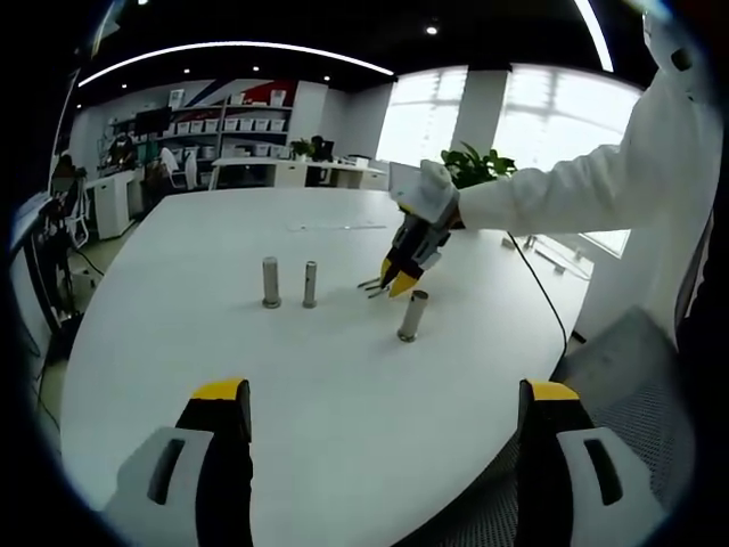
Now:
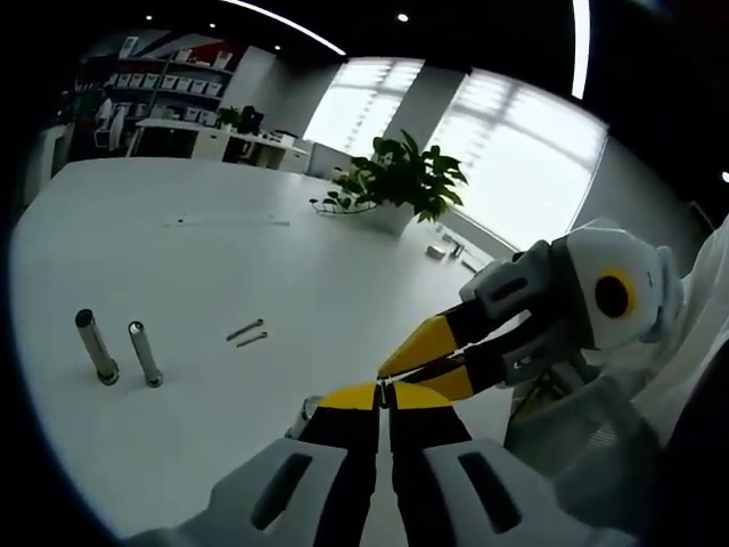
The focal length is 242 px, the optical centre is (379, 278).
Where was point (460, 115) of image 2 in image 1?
[515, 114]
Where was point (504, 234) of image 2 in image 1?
hidden
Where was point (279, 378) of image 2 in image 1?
[395, 306]
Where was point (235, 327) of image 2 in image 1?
[362, 281]
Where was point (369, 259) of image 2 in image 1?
[452, 248]
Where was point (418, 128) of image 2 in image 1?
[480, 133]
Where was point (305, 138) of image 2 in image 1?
[378, 158]
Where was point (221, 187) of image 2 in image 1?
[323, 205]
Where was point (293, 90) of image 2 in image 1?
[354, 115]
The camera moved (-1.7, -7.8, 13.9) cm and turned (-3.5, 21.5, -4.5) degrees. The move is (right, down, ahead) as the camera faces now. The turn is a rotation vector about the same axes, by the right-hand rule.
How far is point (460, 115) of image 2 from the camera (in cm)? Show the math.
Same point in image 1: (515, 114)
Lens distortion: too large to triangulate
Depth by eye: about 215.6 cm
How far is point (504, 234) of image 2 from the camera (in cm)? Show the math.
Same point in image 1: hidden, so can't triangulate
Depth by eye: about 213.2 cm
